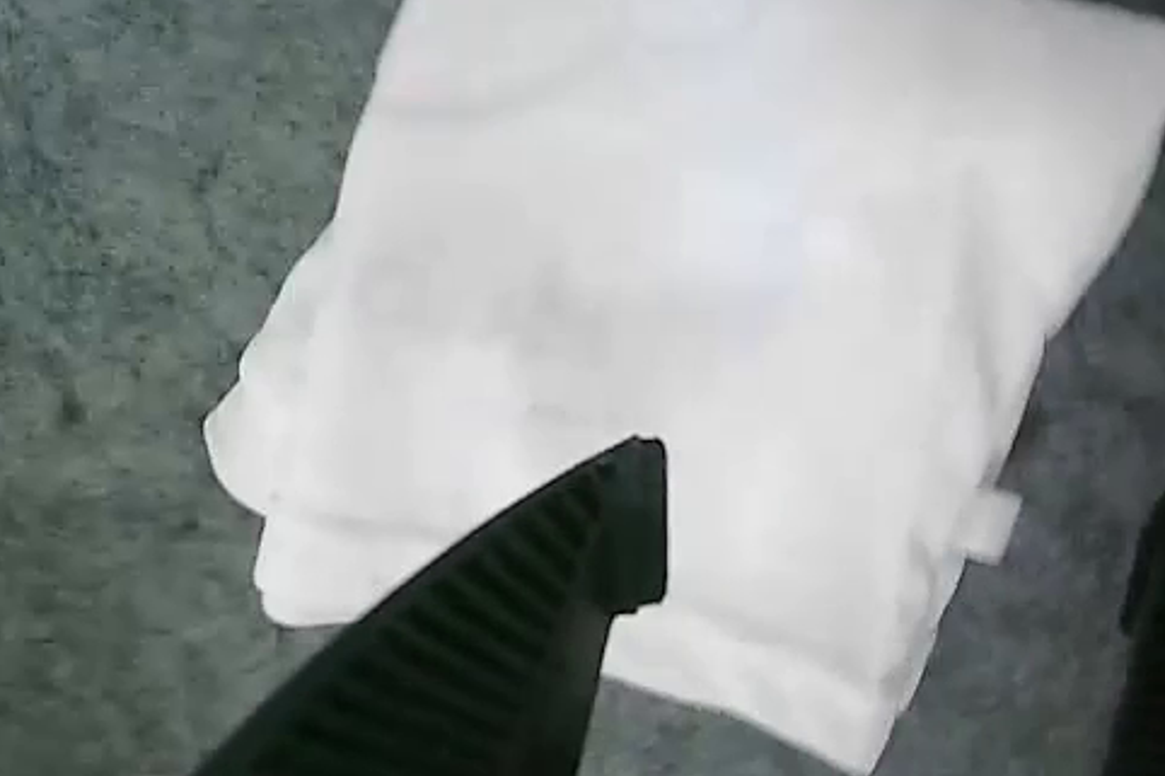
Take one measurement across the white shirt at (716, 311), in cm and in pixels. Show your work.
Physical span ≈ 15.6 cm
Endpoints: (346, 162), (1016, 432)
Span in pixels = √((1016 − 346)² + (432 − 162)²) = 722 px
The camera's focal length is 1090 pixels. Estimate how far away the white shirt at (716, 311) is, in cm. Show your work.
Depth = focal length × physical span ÷ span in pixels = 1090 × 15.6 ÷ 722 = 23.6 cm
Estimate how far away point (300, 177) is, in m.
0.23
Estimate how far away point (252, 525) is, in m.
0.26
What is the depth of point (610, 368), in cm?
24.0
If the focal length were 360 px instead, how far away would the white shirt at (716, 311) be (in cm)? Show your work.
Depth = focal length × physical span ÷ span in pixels = 360 × 15.6 ÷ 722 = 7.8 cm
